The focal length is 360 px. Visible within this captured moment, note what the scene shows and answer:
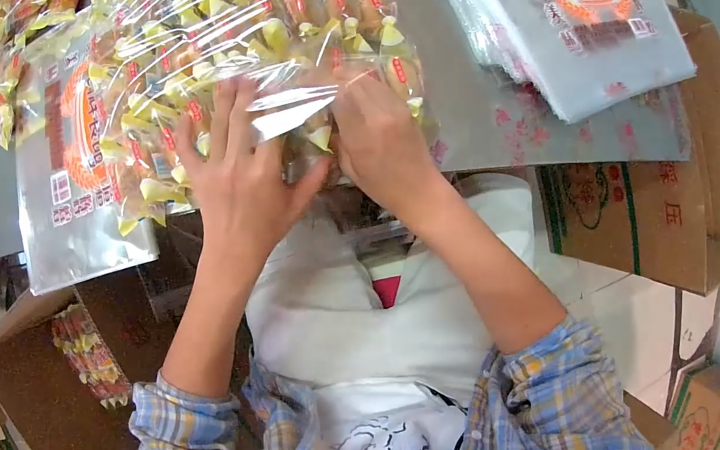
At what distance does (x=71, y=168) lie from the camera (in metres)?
0.346

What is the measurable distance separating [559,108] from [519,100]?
0.055 m

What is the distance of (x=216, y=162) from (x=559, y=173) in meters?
0.987

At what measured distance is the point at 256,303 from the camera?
46.5 centimetres

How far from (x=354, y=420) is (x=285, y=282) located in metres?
0.195

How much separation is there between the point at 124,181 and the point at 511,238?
0.481 m

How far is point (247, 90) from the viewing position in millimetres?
281

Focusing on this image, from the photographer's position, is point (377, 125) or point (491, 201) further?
point (491, 201)

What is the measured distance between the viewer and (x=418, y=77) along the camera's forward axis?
0.319m

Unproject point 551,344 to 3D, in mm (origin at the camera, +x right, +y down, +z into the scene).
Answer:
(174, 102, 276)

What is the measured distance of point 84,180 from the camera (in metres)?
0.348

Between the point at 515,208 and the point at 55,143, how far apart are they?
2.099 ft

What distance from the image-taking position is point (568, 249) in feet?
3.114

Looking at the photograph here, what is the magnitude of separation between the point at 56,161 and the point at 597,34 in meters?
0.745

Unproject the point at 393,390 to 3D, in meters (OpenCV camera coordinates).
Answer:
(0.042, 0.196, 0.396)

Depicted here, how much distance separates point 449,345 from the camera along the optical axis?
43.0 cm

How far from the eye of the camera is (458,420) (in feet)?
1.049

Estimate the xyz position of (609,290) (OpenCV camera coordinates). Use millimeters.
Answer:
(908, 210, 1051)

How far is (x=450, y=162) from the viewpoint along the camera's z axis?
385 mm
